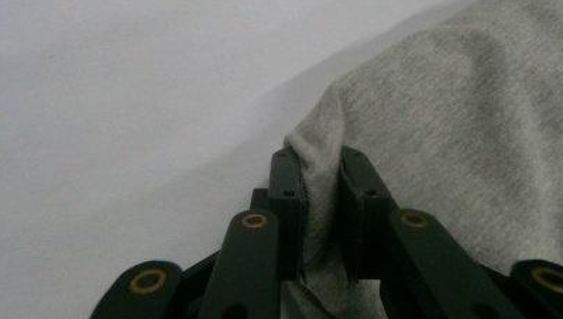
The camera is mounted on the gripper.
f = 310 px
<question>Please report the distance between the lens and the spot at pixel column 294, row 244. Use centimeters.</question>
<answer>7.8</answer>
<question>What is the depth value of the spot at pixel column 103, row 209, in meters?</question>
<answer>0.096</answer>
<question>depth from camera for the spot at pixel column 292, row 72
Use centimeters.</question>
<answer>13.6</answer>
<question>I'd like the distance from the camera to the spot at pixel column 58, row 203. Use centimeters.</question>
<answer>9.3</answer>
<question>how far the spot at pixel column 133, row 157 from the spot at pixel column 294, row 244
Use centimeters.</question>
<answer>6.4</answer>
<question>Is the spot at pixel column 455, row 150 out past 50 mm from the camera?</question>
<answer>Yes</answer>
